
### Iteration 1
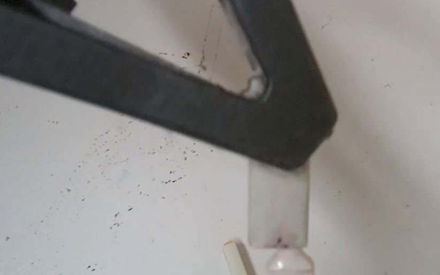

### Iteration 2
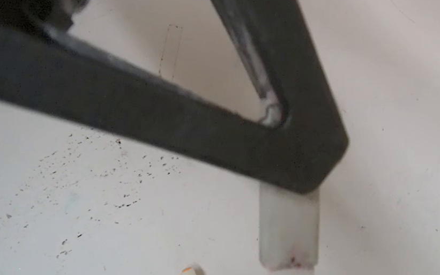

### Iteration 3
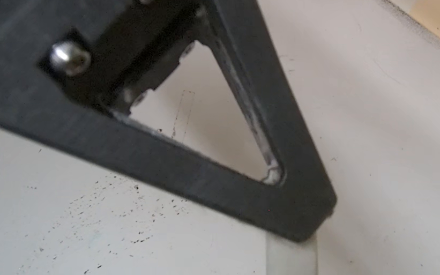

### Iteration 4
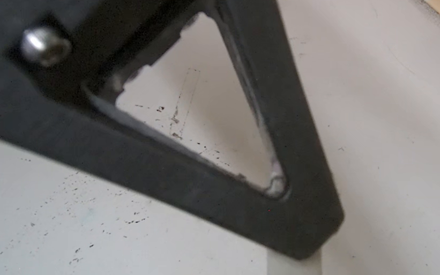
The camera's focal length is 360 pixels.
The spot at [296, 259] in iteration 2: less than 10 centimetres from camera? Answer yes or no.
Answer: Yes
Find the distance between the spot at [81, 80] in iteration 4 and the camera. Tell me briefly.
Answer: 8.1 centimetres or so.
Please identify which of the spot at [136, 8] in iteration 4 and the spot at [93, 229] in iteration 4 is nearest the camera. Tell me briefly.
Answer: Closer: the spot at [136, 8] in iteration 4
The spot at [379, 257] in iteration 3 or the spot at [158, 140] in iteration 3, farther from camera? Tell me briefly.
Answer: I think the spot at [379, 257] in iteration 3.
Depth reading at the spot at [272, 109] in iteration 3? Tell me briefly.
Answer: Somewhere near 8.7 centimetres.
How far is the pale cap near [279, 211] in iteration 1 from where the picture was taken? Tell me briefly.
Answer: It's roughly 7.7 centimetres from the lens.
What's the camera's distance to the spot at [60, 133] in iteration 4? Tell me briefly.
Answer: Roughly 7.0 centimetres from the viewpoint.
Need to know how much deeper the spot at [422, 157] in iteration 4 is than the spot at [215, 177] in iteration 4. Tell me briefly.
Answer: Around 27.7 centimetres, I think.
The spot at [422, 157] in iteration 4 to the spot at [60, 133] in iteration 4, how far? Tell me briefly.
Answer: Estimated: 37.3 centimetres.
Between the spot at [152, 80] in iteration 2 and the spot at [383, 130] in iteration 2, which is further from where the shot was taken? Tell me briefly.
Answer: My answer is the spot at [383, 130] in iteration 2.
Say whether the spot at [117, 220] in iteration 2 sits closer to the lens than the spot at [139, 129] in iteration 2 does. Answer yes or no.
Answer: No
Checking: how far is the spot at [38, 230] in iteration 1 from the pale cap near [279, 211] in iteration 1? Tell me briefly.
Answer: It's about 22.9 centimetres.
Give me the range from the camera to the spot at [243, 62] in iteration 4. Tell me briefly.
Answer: 7.8 centimetres.
